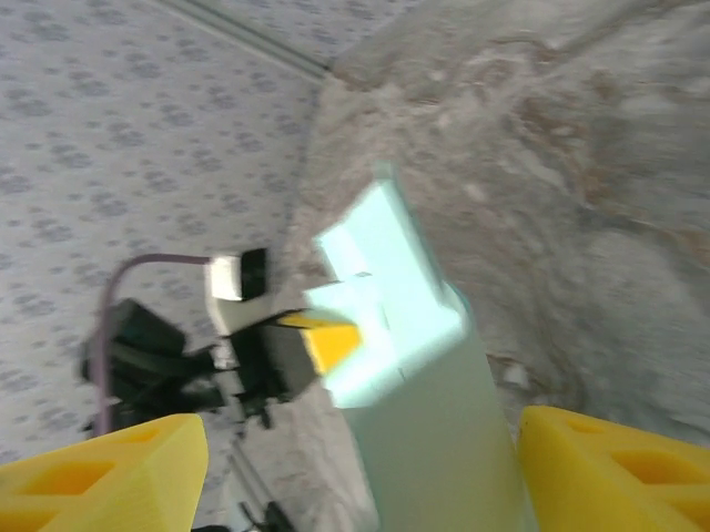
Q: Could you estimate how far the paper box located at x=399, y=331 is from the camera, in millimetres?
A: 279 mm
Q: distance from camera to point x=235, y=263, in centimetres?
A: 33.3 cm
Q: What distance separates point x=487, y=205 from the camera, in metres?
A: 0.409 m
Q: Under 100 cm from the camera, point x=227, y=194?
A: yes
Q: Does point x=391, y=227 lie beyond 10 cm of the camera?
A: yes
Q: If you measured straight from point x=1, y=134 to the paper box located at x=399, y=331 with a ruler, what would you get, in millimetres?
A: 671 mm
